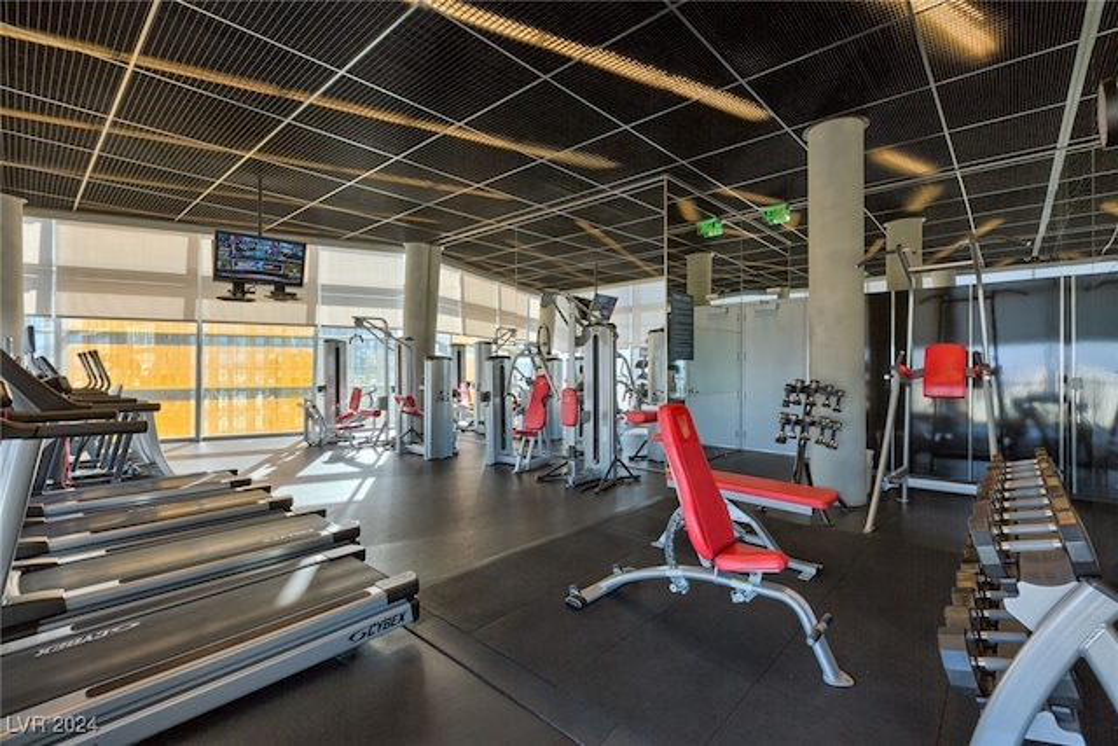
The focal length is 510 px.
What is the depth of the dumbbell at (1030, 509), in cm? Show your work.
Edge pixels: (988, 511), (1070, 504)
True size ~ 25.3 cm
Size in pixels = sqrt((1070 - 988)**2 + (511 - 504)**2) = 82 px
Distance = focal length * true size / size in pixels = 510 * 25.3 / 82 = 157.4 cm
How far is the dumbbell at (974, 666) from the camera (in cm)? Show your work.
Edge pixels: (937, 640), (1011, 661)
True size ~ 19.9 cm
Size in pixels = sqrt((1011 - 937)**2 + (661 - 640)**2) = 77 px
Distance = focal length * true size / size in pixels = 510 * 19.9 / 77 = 131.8 cm
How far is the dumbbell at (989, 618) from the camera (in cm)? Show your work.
Edge pixels: (944, 622), (1023, 627)
True size ~ 23.1 cm
Size in pixels = sqrt((1023 - 944)**2 + (627 - 622)**2) = 79 px
Distance = focal length * true size / size in pixels = 510 * 23.1 / 79 = 149.1 cm
